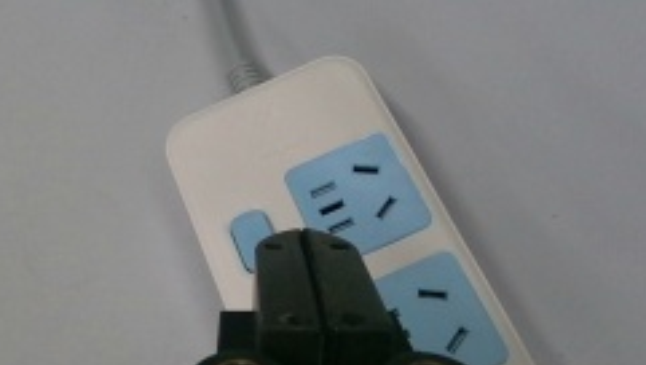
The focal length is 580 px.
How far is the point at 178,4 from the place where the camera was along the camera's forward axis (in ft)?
0.795

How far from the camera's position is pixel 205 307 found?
19.2 cm

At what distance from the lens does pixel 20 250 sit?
0.203m

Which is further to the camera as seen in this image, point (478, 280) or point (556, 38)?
point (556, 38)

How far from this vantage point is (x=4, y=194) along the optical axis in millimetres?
212

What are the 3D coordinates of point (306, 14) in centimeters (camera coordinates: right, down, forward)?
(-0.7, -6.6, 23.8)

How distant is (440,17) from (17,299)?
0.189 m

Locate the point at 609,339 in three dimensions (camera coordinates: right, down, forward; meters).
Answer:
(0.087, 0.048, 0.187)

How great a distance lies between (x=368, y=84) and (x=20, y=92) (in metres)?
0.144

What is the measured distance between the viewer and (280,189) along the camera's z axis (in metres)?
0.178

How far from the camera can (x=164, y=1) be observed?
243 millimetres

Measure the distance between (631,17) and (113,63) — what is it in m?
0.193

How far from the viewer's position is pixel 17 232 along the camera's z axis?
0.206 meters

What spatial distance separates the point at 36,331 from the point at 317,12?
0.161 meters

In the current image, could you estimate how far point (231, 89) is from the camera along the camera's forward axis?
22.5 centimetres

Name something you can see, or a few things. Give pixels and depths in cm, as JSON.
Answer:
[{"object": "strip", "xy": [365, 207], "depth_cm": 17.4}]

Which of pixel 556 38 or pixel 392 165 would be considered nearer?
pixel 392 165

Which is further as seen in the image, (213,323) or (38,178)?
(38,178)
